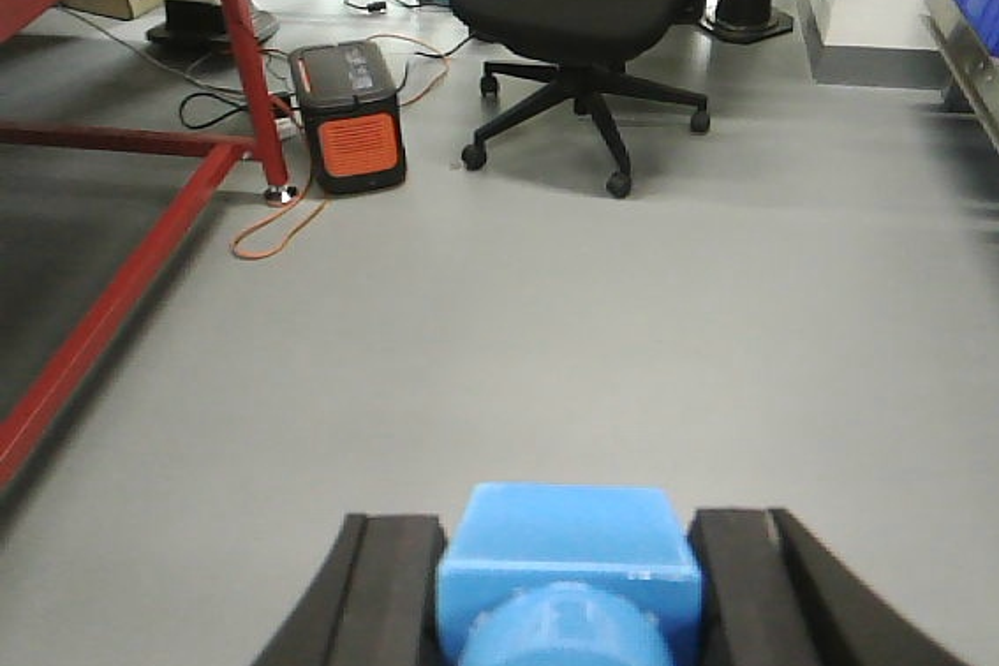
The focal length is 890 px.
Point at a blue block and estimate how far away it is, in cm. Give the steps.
Pixel: (564, 554)
Edges: (439, 567), (699, 589)
Span in pixels = √((699 − 439)² + (589 − 567)²) = 261 px
Physical span ≈ 3.0 cm
Distance = focal length × physical span ÷ span in pixels = 890 × 3.0 ÷ 261 = 10.2 cm
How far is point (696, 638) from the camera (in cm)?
10.4
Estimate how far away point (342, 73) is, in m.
2.02
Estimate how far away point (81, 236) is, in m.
1.96
